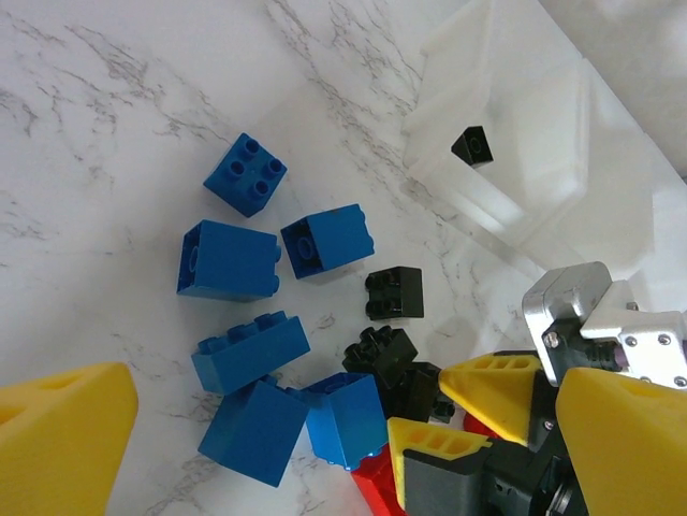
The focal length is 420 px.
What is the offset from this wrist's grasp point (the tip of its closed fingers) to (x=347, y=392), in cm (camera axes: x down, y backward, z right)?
(4.2, -12.4, 0.2)

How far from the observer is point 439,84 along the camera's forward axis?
0.322 m

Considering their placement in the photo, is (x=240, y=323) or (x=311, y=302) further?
(x=311, y=302)

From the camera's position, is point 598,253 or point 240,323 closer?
point 240,323

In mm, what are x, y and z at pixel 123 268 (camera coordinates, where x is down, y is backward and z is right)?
(6, -198, -103)

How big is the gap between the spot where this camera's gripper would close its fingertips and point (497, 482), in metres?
0.105

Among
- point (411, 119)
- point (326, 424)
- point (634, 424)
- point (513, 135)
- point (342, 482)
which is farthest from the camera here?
point (513, 135)

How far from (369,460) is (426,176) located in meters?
0.186

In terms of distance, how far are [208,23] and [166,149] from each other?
8.9cm

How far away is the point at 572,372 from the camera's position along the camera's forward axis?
0.093 meters

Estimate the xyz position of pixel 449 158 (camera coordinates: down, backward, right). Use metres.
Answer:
(-0.067, -0.288, 0.074)

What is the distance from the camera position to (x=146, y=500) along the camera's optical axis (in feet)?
0.609

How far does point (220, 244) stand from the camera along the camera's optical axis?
19.5 cm

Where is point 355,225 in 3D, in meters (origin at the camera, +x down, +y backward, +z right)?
(-0.018, -0.245, 0.008)

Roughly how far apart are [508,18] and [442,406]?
1.008 ft

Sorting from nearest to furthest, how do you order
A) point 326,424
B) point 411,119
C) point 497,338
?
point 326,424 < point 411,119 < point 497,338

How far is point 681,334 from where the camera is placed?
0.415 ft

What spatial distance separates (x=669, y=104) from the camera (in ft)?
1.981

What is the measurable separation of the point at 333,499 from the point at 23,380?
168 millimetres

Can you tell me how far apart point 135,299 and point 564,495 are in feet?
0.650

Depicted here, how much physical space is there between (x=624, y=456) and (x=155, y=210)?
20.8cm

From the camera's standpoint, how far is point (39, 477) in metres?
0.066

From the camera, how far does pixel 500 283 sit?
0.369 meters

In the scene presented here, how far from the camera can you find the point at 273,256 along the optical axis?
0.210 metres

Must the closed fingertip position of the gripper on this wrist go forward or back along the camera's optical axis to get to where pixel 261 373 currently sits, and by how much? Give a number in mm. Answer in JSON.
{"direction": "forward", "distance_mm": 100}

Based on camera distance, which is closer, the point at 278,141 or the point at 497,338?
the point at 278,141

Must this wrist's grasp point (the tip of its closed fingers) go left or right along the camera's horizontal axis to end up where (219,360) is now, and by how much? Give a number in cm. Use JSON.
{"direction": "left", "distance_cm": 5.5}
